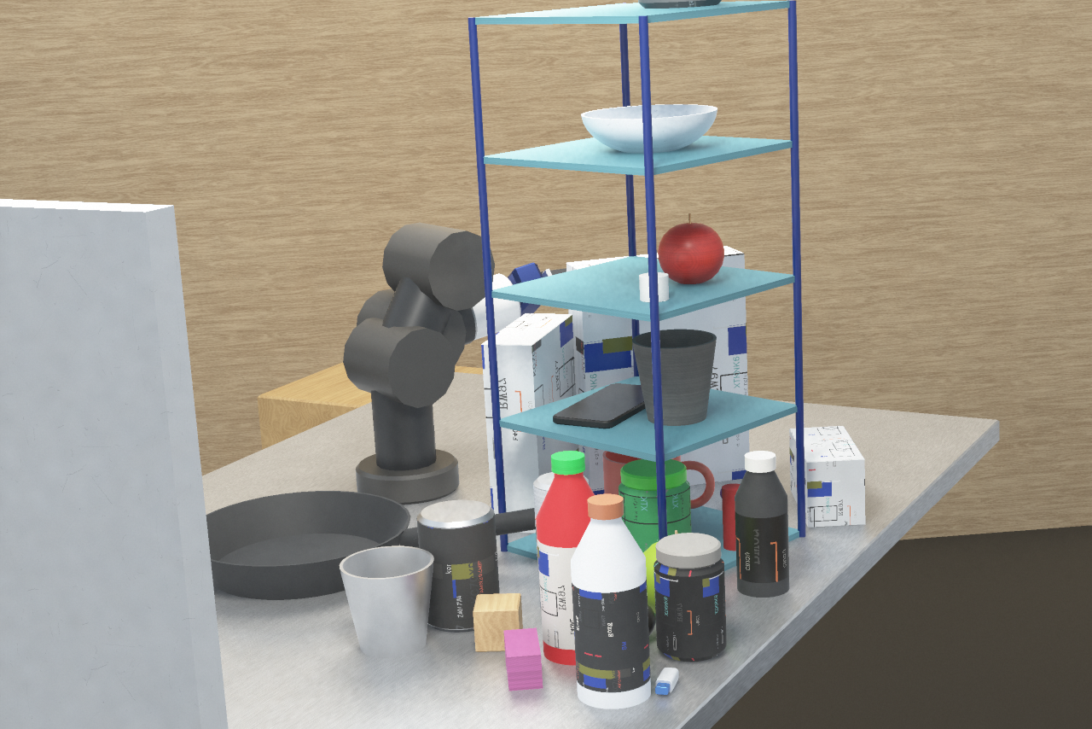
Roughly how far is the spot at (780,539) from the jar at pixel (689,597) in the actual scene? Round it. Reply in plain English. Approximately 0.2 m.
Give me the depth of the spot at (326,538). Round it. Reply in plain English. Its depth is about 1.9 m.
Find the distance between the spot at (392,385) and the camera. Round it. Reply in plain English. About 2.0 m.
